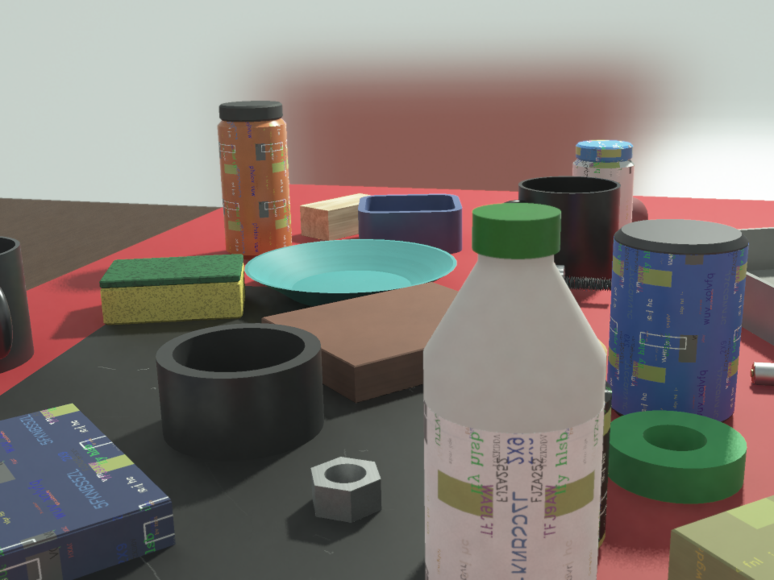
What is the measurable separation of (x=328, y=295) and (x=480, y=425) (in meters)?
0.443

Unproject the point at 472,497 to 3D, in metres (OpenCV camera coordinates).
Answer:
(0.029, 0.070, 0.323)

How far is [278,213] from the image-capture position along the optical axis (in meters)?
0.941

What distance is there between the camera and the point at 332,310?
696mm

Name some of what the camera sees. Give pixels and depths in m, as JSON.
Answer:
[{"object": "nut", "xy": [346, 495], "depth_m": 0.450}, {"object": "plate", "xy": [347, 268], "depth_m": 0.887}]

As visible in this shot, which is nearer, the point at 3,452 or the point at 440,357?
the point at 440,357

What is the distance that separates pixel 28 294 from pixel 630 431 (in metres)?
0.568

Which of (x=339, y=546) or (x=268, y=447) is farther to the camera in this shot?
(x=268, y=447)

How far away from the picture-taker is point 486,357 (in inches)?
12.28

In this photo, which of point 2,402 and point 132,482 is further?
point 2,402

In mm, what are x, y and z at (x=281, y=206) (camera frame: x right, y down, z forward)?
(-104, -82, 943)

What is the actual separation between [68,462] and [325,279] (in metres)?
0.412

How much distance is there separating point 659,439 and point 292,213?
2.384ft

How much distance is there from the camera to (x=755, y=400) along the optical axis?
585 mm

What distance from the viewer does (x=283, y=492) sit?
1.588ft

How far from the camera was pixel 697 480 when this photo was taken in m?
0.462

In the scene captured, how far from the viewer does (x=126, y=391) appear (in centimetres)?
61.9

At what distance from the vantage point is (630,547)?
1.407ft
